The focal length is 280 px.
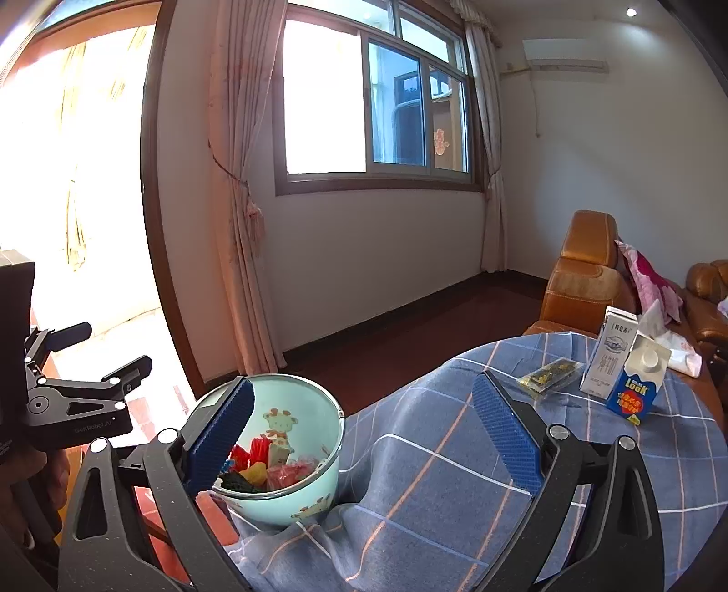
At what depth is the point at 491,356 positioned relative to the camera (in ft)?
1.36

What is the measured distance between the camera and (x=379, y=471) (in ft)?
0.81

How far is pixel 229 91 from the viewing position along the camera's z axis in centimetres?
73.5

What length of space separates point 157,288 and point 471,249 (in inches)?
89.00

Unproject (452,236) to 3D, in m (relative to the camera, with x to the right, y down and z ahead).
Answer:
(0.707, -0.479, 2.041)

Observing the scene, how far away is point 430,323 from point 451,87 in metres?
1.97

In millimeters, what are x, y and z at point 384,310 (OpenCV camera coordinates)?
(152, 74, 1779)

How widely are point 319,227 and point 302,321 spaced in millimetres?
474

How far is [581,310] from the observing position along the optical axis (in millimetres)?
871

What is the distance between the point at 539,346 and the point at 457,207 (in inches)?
71.48

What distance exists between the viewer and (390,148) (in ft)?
5.12

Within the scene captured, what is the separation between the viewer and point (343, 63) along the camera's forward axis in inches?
45.11

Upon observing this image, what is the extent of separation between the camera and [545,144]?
5.998ft

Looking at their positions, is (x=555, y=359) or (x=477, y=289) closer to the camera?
(x=555, y=359)

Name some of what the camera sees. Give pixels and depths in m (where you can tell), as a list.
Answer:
- blue carton [639, 385]
- small green packet [548, 375]: 0.339 m
- white carton [609, 358]

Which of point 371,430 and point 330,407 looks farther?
point 371,430

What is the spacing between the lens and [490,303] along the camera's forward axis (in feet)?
6.96

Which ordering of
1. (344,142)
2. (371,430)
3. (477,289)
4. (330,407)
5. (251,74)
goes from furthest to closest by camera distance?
(477,289) → (344,142) → (251,74) → (371,430) → (330,407)
